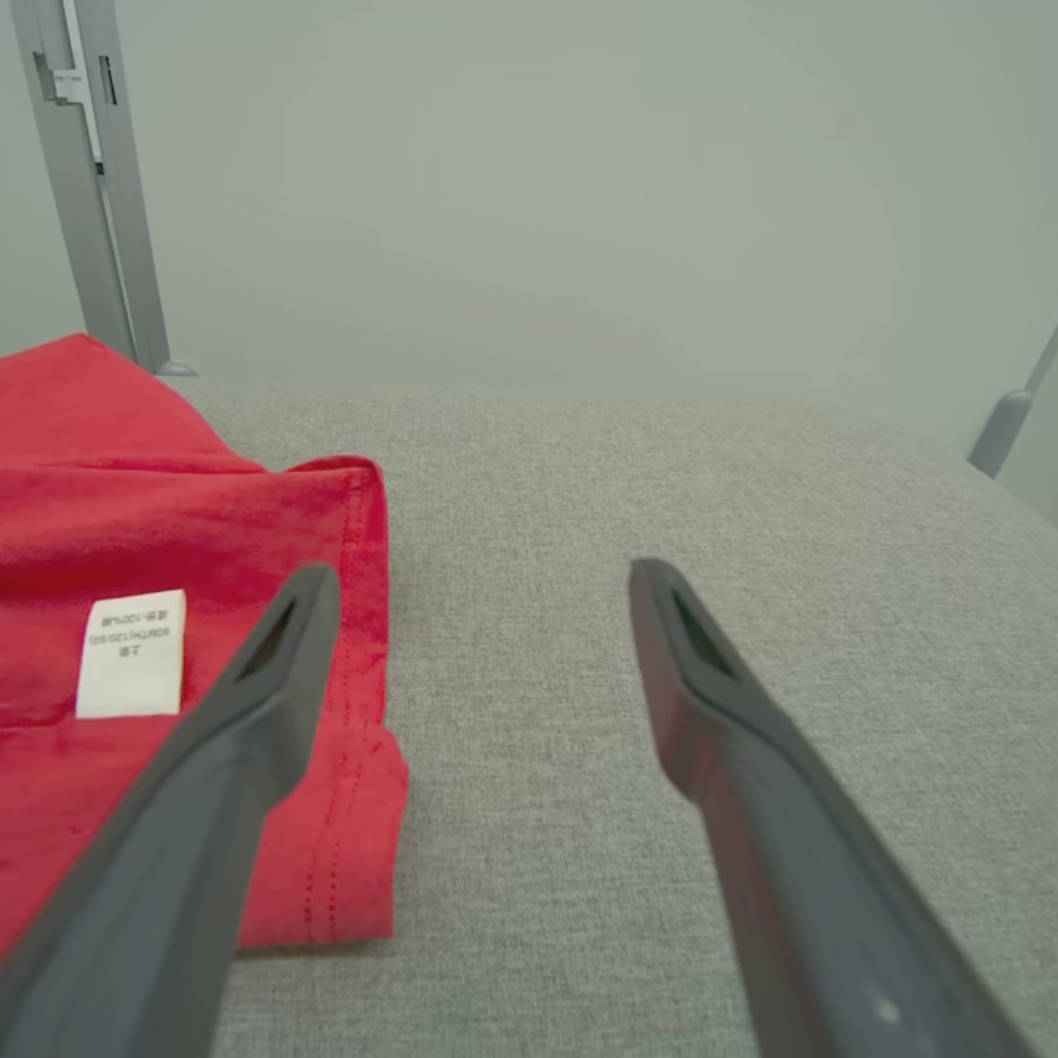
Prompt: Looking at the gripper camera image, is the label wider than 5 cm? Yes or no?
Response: No

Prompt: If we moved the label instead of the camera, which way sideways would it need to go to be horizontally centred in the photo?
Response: Right

